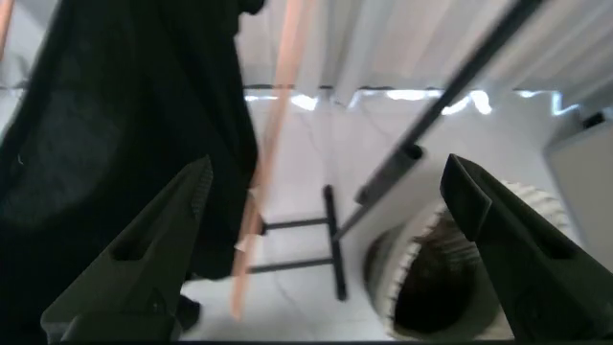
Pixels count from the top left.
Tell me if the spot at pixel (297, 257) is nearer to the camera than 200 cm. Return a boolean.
true
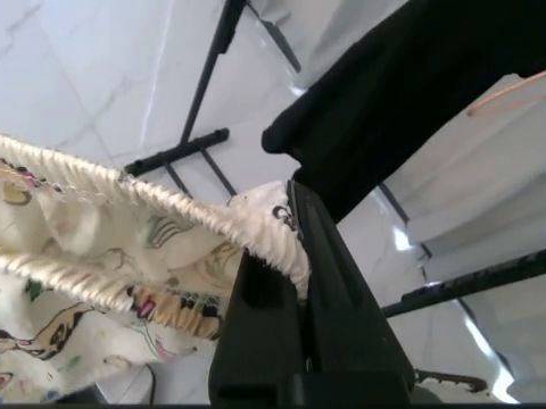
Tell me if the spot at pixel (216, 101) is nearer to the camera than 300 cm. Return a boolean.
true
